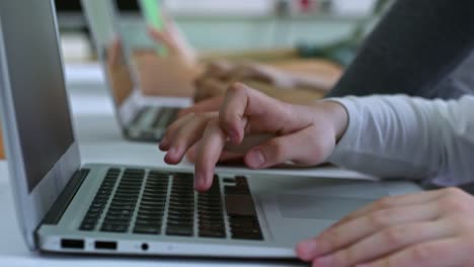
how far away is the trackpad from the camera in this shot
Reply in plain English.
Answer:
In this image, the depth of the trackpad is roughly 65.0 cm.
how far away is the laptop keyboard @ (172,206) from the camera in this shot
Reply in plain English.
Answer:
In this image, the depth of the laptop keyboard @ (172,206) is roughly 60.6 cm.
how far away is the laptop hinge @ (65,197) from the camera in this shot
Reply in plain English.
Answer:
In this image, the depth of the laptop hinge @ (65,197) is roughly 61.0 cm.
